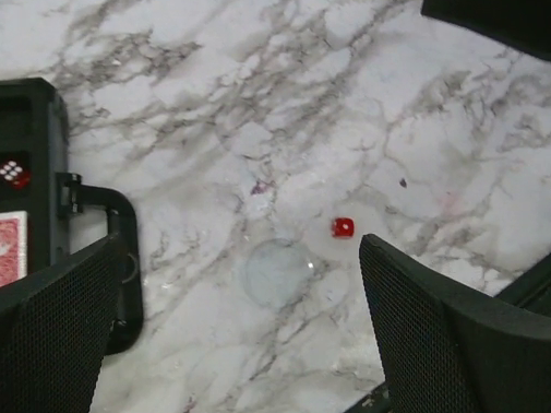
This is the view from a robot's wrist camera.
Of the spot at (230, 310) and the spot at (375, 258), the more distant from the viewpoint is the spot at (230, 310).
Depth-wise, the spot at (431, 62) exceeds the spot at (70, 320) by 385 millimetres.
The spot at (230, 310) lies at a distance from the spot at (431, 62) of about 356 millimetres.
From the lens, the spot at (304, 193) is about 424 millimetres away.
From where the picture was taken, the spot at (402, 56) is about 487 millimetres away.
